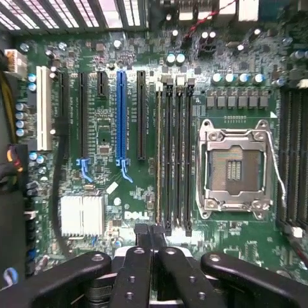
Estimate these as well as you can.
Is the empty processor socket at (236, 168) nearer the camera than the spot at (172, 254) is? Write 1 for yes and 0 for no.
0
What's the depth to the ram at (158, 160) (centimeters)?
It's roughly 26.3 centimeters from the lens.
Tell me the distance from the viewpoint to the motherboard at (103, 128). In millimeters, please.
Around 266 millimeters.
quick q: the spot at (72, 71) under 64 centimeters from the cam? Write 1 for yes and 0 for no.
1
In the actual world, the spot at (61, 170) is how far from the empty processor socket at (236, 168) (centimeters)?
approx 18.4 centimeters
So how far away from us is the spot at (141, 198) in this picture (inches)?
Its depth is about 10.6 inches.
